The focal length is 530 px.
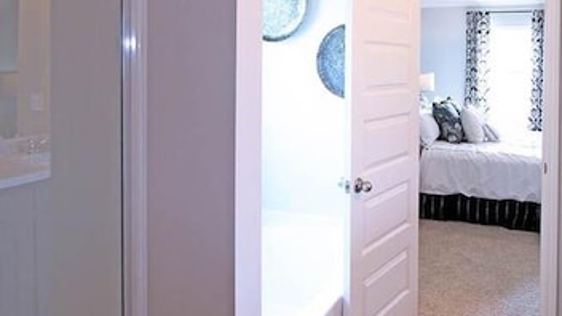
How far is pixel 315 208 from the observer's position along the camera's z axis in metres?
3.17

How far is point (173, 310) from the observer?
1.66 metres

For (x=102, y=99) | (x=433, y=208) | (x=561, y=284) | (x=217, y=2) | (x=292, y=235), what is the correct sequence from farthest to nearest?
(x=433, y=208)
(x=292, y=235)
(x=561, y=284)
(x=102, y=99)
(x=217, y=2)

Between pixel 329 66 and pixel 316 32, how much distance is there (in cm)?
22

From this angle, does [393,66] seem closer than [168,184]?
No

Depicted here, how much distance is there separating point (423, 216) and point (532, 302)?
6.16 ft

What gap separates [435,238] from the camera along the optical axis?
4328mm

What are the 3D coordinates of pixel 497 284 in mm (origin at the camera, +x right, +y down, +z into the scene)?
(1431, 845, 3367)

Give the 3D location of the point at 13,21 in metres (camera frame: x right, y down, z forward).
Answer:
(-0.81, -0.42, 1.75)

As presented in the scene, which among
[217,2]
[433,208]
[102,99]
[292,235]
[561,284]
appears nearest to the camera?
[217,2]

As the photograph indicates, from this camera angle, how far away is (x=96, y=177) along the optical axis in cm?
179

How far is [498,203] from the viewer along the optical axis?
4531 millimetres

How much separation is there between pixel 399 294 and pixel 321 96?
1189 mm

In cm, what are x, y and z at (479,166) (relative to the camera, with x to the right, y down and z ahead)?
(180, 9, 457)

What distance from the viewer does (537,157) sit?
439 cm

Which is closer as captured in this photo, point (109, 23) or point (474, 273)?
point (109, 23)

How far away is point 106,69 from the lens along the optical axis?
1.70 metres

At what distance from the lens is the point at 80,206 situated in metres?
1.84

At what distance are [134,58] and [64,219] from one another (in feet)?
2.02

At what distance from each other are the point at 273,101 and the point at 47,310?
1693 millimetres

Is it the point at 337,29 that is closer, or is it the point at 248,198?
the point at 248,198

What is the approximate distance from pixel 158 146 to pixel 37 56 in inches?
21.5

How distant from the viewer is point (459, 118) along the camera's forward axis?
537 centimetres
